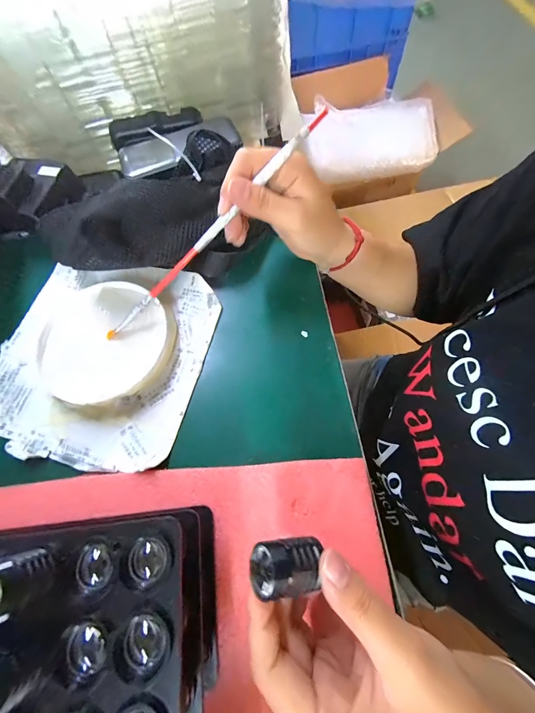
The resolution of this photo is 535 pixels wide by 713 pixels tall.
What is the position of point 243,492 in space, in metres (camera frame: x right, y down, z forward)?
(-0.018, 0.102, 0.220)

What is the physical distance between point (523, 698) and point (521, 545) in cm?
9.1

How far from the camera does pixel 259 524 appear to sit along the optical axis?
212 millimetres

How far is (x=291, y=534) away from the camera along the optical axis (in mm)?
210

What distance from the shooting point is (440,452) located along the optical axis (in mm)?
255

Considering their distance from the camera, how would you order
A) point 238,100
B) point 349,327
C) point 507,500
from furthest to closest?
point 349,327, point 238,100, point 507,500

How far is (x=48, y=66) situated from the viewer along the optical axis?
282 millimetres

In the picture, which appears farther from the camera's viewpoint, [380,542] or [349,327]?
[349,327]

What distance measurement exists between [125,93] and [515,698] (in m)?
0.589

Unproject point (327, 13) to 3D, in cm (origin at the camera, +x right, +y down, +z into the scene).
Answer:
(17.6, -101.0, 85.9)

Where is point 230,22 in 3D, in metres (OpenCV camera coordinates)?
(-0.036, -0.324, 0.284)

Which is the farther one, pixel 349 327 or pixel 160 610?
pixel 349 327

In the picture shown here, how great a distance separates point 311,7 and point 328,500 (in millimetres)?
1279

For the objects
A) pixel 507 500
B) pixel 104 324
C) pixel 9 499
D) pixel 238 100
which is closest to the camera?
pixel 507 500

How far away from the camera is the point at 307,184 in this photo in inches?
8.80

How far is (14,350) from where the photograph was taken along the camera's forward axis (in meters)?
0.285

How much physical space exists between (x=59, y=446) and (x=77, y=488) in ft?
0.145

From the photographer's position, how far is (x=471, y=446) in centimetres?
22.9

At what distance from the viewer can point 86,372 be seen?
258mm

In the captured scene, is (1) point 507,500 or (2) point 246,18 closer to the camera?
(1) point 507,500

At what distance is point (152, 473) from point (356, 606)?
0.532ft

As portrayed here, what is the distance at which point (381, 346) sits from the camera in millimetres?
758

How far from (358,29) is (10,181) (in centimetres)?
116.3
